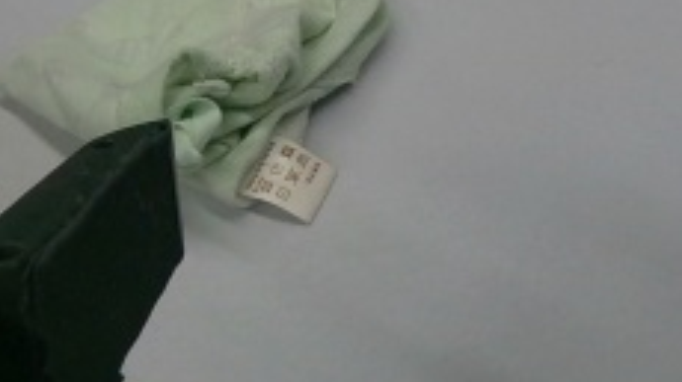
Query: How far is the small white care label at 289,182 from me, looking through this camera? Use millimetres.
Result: 183
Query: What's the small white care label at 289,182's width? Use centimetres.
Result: 2.2
